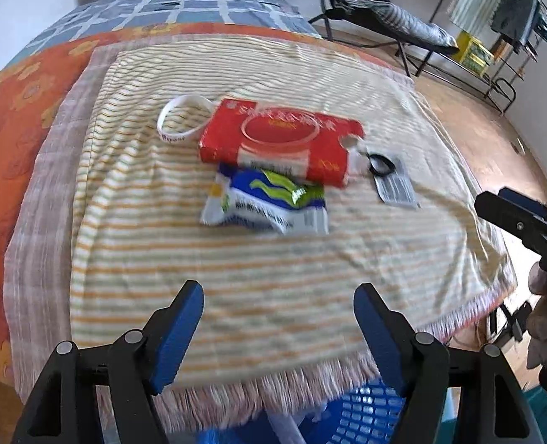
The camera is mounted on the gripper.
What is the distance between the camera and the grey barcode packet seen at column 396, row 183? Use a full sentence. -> Along the camera's viewing axis, the grey barcode packet seen at column 396, row 183 is 0.278 m out.
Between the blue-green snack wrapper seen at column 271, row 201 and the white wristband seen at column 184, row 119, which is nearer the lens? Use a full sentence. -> From the camera's viewpoint, the closer of the white wristband seen at column 184, row 119 and the blue-green snack wrapper seen at column 271, row 201 is the blue-green snack wrapper.
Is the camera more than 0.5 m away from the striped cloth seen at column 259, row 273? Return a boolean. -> false
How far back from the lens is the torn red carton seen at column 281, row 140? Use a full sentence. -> Along the camera's viewing axis, the torn red carton seen at column 281, row 140 is 0.226 m out.
